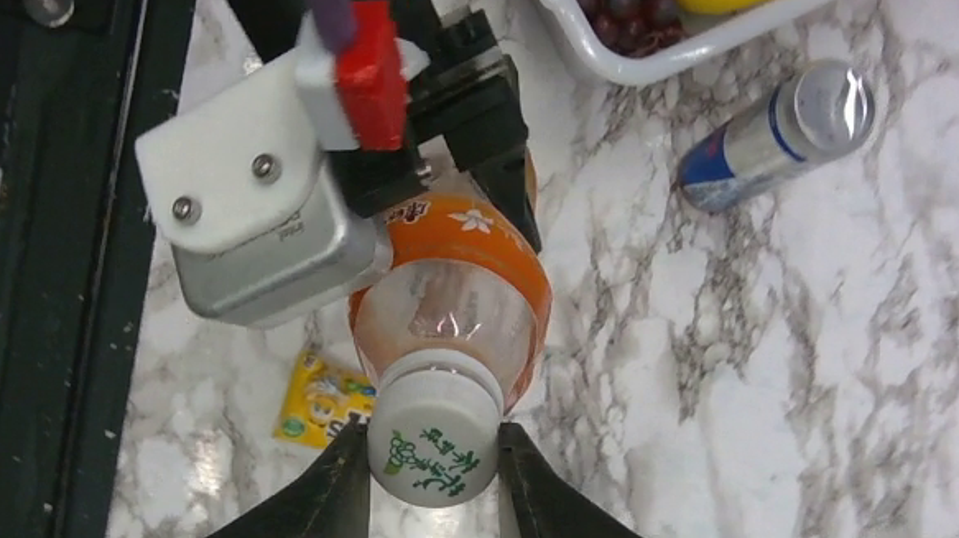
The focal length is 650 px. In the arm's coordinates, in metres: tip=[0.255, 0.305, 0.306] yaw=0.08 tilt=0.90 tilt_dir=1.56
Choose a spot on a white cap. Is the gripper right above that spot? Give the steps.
White cap: pixel (438, 407)
Spot straight below the gripper: (436, 439)
Offset right in the image: about -0.001 m
Offset up in the image: about 0.009 m
Image right, in the arm's axes = (cos(yaw), sin(yaw)) = (cos(0.08), sin(0.08)) = (0.997, 0.080)
Image up, in the arm's axes = (-sin(yaw), cos(yaw)) = (-0.080, 0.997)
Move = offset right * image right + offset up * image up = -0.001 * (0.997, 0.080) + 0.009 * (-0.080, 0.997) = (-0.002, 0.009) m
Goal = tip + move = (0.255, 0.305) + (-0.002, 0.009) = (0.253, 0.314) m
Distance to move = sqrt((-0.002)^2 + 0.009^2) = 0.009 m
Lined up (within 0.02 m)? 0.009 < 0.02, so yes
